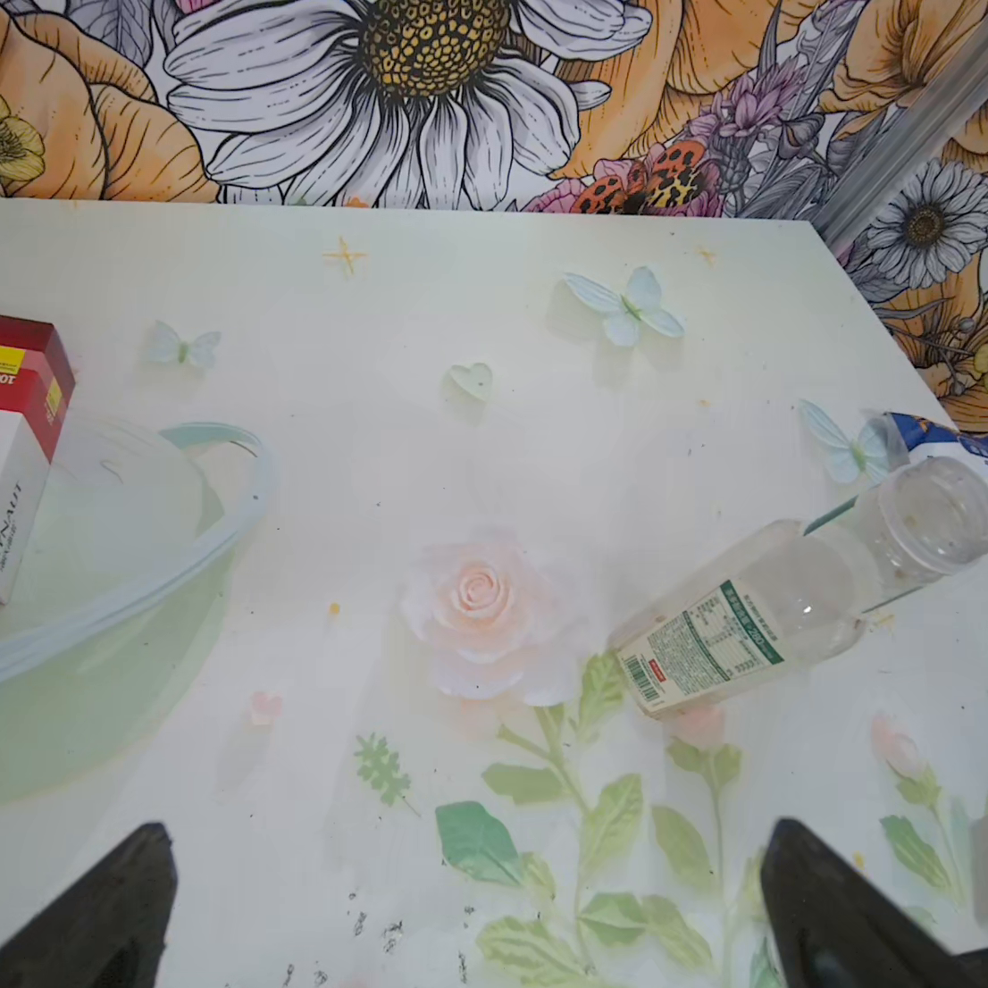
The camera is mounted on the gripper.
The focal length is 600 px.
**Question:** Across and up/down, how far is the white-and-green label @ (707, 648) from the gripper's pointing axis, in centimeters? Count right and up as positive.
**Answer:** [11.6, -10.3]

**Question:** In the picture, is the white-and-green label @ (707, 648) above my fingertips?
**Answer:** yes

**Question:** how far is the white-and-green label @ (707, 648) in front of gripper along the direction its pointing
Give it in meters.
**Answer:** 0.180

